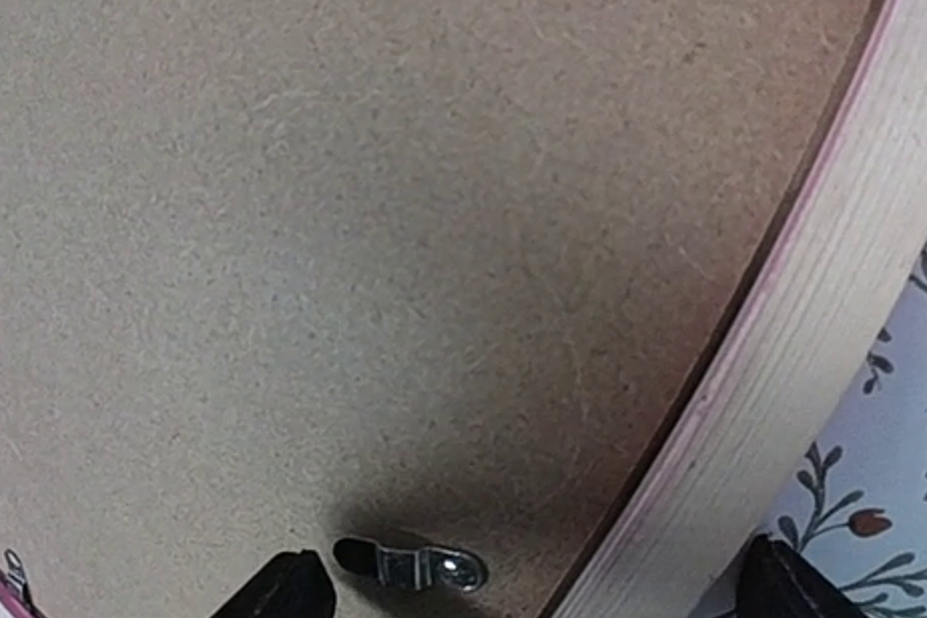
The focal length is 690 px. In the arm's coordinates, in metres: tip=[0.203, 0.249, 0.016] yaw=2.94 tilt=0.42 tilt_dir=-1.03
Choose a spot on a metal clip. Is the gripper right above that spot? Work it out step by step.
Metal clip: at (430, 566)
Spot straight below the gripper: (536, 578)
Gap right in the picture ≈ -0.017 m
Gap up in the picture ≈ 0.000 m
Picture right, in the arm's axes = (cos(yaw), sin(yaw)) = (cos(2.94), sin(2.94)) = (-0.980, 0.200)
Picture up, in the arm's axes = (-sin(yaw), cos(yaw)) = (-0.200, -0.980)
Move = gap right · picture right + gap up · picture up = -0.017 · (-0.980, 0.200) + 0.000 · (-0.200, -0.980) = (0.017, -0.003) m
Target = tip + move = (0.203, 0.249) + (0.017, -0.003) = (0.220, 0.246) m
Distance to move = √(0.017² + (-0.003)²) = 0.017 m
Lined up (within 0.02 m)? 0.017 < 0.02, so yes
